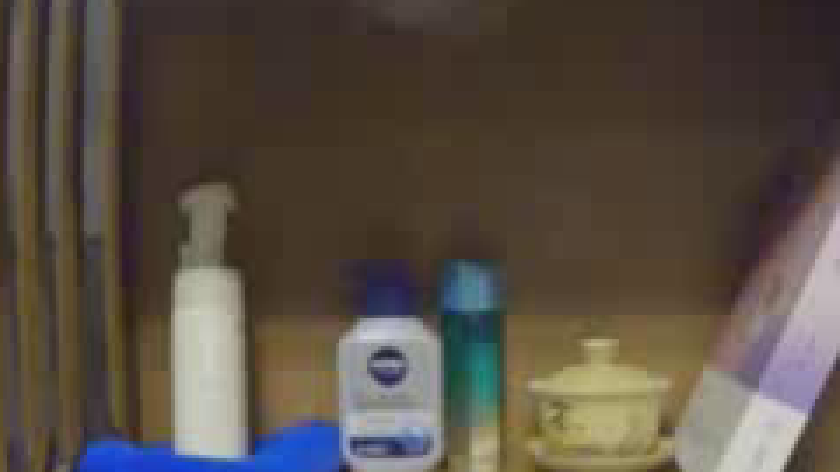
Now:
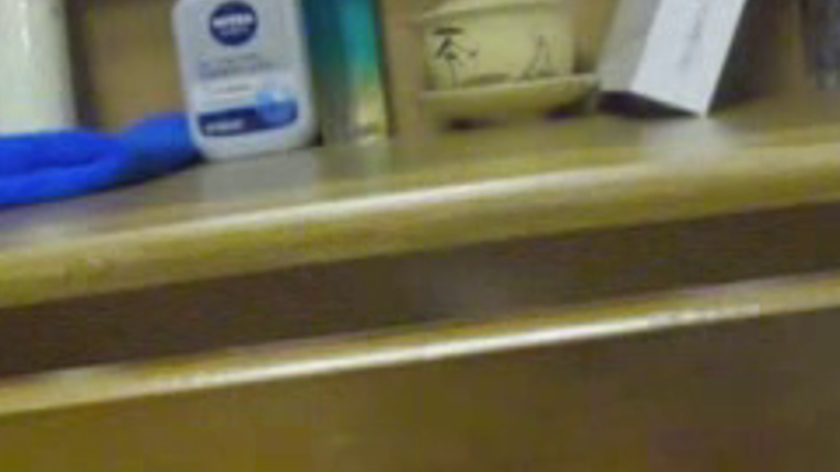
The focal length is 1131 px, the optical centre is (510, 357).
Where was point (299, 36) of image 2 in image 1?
[438, 380]
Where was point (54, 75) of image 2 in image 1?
[233, 386]
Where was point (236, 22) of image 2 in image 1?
[389, 366]
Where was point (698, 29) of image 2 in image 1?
[760, 456]
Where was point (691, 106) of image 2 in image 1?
out of view
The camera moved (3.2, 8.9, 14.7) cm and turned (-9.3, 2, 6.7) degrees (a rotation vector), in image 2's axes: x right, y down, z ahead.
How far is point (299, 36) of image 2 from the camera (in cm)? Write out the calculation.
Match in image 1: (438, 380)
Lens distortion: too large to triangulate
Depth: about 51.6 cm
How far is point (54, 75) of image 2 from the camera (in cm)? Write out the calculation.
Match in image 1: (233, 386)
Lens distortion: too large to triangulate
Depth: about 51.1 cm
